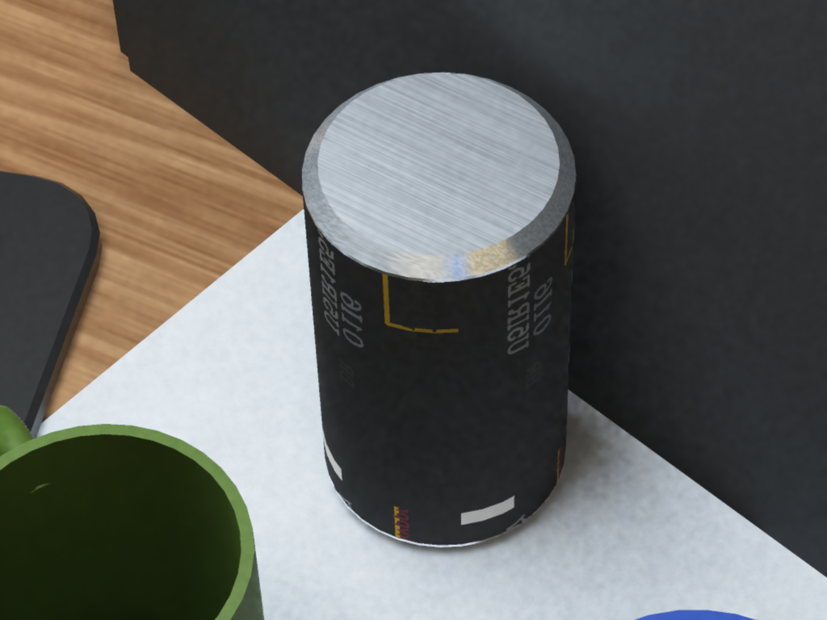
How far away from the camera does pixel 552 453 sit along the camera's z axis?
2.318 feet

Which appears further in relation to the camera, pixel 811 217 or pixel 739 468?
pixel 739 468

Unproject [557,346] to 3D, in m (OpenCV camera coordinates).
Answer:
(0.036, 0.009, 0.672)

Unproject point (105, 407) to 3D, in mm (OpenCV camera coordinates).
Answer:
(-86, 27, 749)

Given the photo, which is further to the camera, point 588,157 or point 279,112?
point 279,112

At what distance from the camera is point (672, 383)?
0.706 meters

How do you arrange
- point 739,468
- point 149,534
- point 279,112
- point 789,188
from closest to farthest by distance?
1. point 789,188
2. point 149,534
3. point 739,468
4. point 279,112

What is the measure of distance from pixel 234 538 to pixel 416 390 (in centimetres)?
6.3

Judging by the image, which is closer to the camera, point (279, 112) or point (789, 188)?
point (789, 188)

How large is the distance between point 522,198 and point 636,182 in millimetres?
40

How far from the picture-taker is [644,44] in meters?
0.621

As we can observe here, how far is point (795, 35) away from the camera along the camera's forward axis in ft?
1.896

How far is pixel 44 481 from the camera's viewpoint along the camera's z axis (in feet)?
2.080

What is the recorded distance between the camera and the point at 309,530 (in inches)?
28.42

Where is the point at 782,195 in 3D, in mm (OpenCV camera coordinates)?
(85, -26, 618)

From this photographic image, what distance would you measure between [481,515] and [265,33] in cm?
15.2

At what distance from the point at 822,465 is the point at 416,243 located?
5.02 inches

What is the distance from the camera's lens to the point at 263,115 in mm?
782

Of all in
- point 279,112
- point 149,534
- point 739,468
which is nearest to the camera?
point 149,534

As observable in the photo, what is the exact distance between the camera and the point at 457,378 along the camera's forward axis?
654mm

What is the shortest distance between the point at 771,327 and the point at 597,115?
0.067 metres

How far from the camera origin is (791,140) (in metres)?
0.603

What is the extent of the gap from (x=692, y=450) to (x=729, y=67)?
149mm
